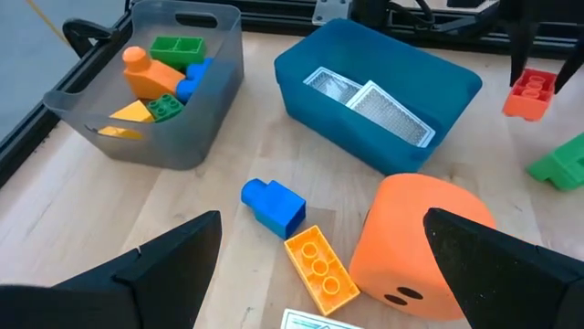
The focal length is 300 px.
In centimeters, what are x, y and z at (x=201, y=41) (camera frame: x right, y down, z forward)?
(-12.0, -16.2, 37.9)

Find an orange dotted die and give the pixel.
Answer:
(420, 242)

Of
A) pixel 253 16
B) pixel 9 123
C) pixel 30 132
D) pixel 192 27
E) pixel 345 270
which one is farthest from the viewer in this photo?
pixel 9 123

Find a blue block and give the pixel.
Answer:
(272,205)

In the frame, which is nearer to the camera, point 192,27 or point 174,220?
point 174,220

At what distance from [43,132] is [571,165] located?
56.2 cm

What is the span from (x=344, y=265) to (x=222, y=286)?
0.348ft

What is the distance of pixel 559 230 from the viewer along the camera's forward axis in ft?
0.885

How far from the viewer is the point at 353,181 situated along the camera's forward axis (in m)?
0.305

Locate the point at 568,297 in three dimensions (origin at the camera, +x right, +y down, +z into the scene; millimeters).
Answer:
(53, 25, 57)

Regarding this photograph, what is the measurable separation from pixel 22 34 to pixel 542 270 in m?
2.961

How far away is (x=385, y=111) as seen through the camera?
31.1cm

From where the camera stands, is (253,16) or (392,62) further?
(253,16)

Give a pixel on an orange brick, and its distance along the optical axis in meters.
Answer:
[318,268], 0.240 meters

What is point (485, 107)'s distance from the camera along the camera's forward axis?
36.2cm

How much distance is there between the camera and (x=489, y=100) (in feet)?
1.206

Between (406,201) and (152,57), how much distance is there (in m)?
0.354

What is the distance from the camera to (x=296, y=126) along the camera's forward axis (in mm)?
350

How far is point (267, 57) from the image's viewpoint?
1.402 ft

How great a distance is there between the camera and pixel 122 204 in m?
0.295
